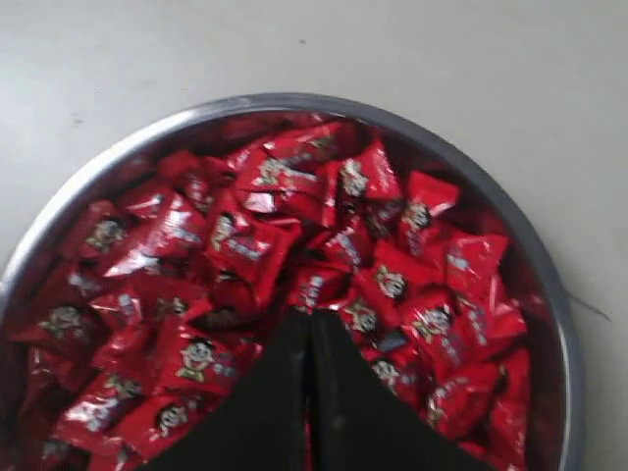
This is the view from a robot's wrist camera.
In the depth comparison of the candies at (x=236, y=246) and the spot at pixel (x=284, y=387), the closer one is the spot at pixel (x=284, y=387).
distance from the candies at (x=236, y=246) to the spot at pixel (x=252, y=290) is roughly two centimetres
Looking at the bowl at (x=530, y=246) and the spot at pixel (x=331, y=385), the camera sits closer to the spot at pixel (x=331, y=385).
